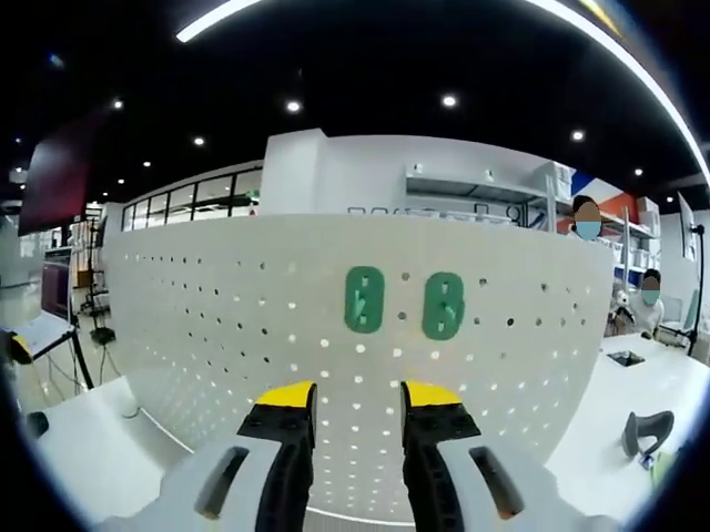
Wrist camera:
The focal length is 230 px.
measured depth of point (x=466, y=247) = 13.7 cm
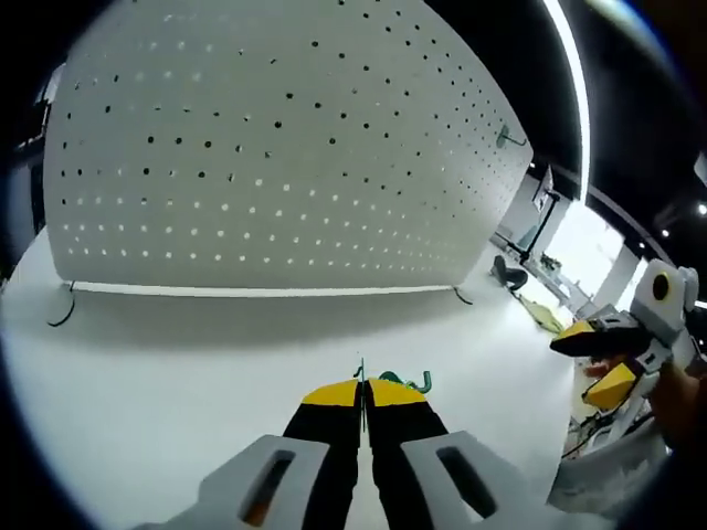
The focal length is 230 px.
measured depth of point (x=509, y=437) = 19.2 cm
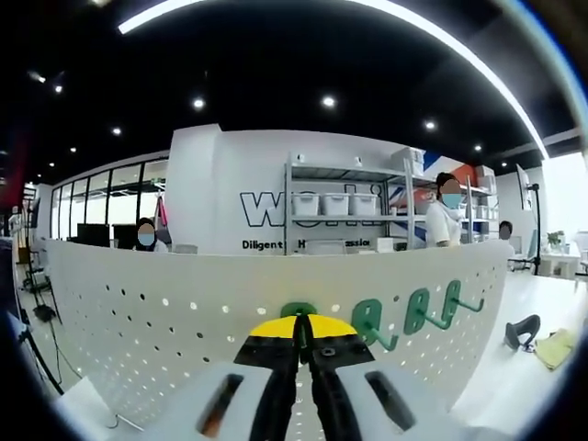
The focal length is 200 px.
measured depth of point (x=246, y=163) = 250.8 cm
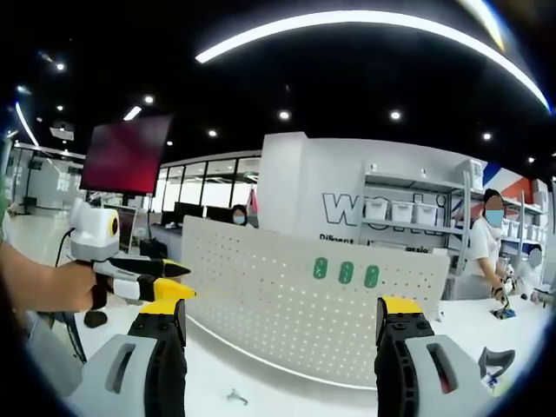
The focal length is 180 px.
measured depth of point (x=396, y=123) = 227.2 cm
